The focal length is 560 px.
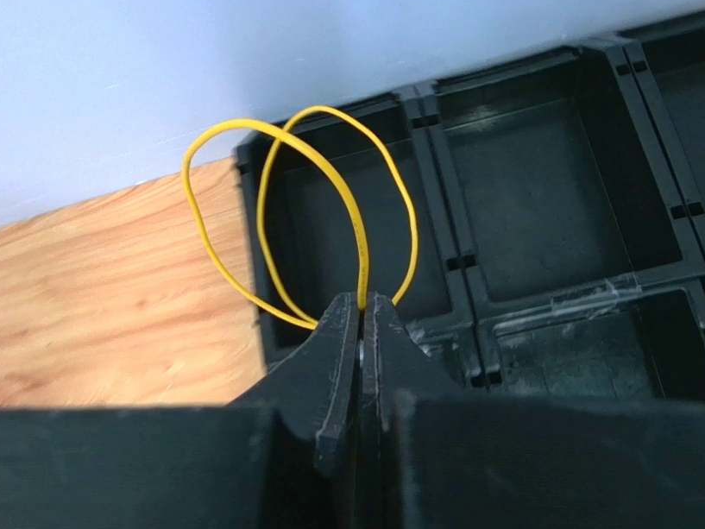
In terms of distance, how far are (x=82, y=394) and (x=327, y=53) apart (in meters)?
0.309

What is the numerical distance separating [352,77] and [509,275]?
0.172m

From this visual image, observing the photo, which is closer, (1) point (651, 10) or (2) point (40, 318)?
(1) point (651, 10)

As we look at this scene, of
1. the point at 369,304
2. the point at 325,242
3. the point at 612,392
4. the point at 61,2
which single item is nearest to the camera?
the point at 369,304

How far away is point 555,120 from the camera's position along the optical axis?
395 millimetres

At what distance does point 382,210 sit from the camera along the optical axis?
40.6 centimetres

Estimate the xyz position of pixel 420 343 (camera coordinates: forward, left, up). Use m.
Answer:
(0.306, -0.037, -0.043)

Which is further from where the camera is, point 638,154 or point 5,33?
point 638,154

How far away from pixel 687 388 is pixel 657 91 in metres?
0.170

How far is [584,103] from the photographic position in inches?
14.81

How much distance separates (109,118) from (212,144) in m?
0.083

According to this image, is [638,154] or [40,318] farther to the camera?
[40,318]

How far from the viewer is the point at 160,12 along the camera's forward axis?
0.276m

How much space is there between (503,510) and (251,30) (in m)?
0.315

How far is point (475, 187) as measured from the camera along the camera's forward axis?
1.300ft

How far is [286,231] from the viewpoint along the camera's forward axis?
1.300 feet

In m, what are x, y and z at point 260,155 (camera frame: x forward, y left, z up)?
(0.362, 0.060, 0.071)

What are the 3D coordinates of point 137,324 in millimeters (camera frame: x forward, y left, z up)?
(428, 164, -46)

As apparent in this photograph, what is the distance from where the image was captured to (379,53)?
351mm

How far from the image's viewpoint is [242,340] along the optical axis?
410 mm

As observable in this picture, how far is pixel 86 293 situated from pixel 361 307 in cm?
37.1

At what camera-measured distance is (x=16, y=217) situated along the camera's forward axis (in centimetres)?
45.8

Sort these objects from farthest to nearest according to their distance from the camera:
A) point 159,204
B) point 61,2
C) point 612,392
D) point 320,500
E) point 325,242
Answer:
point 159,204
point 325,242
point 612,392
point 61,2
point 320,500
